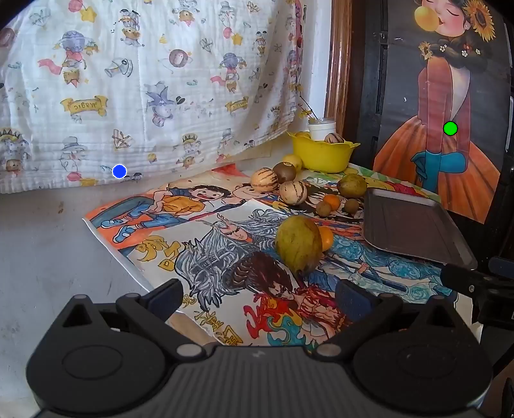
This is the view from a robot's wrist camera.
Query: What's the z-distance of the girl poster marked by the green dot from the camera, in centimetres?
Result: ~66.6cm.
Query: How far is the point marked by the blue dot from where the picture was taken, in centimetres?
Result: ~31.6cm.
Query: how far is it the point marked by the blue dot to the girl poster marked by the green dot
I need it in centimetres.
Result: ~108.3cm.
